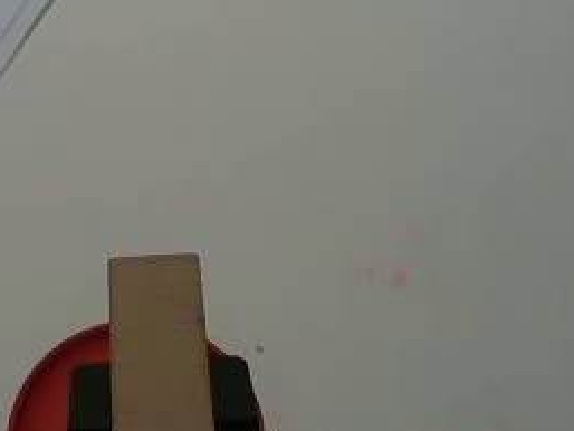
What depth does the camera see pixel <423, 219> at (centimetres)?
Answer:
28.5cm, roughly.
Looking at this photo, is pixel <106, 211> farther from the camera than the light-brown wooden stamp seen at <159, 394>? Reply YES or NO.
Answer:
YES
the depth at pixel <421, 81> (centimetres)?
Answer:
The depth is 31.8cm.
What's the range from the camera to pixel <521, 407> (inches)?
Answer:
Roughly 10.0in.
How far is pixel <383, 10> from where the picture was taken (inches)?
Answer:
About 13.2in from the camera.
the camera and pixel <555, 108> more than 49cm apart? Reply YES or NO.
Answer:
NO
